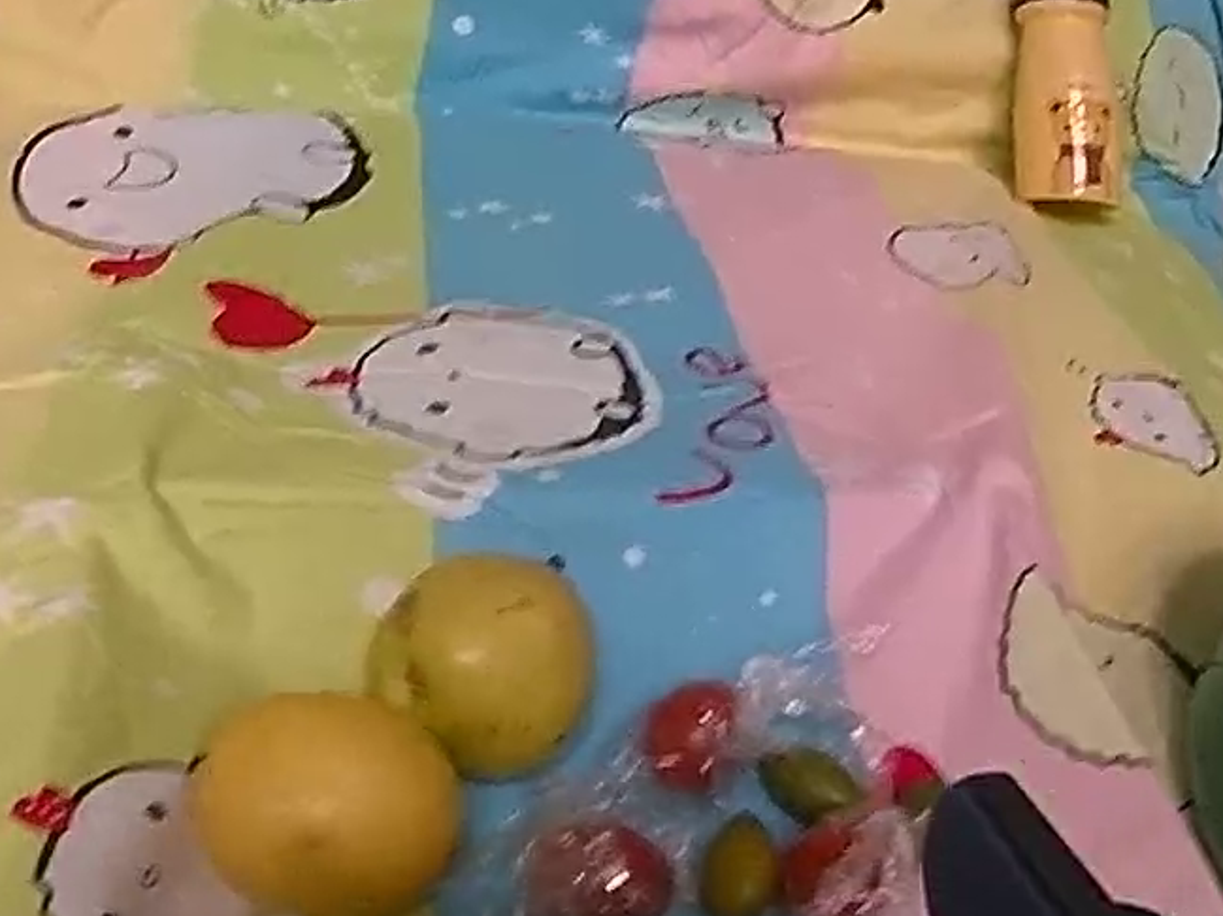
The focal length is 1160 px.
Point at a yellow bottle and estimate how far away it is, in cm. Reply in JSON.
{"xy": [1063, 87], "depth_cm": 58.8}
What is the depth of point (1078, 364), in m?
0.481
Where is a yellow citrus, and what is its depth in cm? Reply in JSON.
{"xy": [325, 811], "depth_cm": 23.1}
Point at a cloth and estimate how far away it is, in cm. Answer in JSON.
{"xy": [74, 16], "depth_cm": 57.8}
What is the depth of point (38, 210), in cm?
48.0
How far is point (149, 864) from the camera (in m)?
0.240
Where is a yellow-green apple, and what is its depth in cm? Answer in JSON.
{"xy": [483, 664], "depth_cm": 26.1}
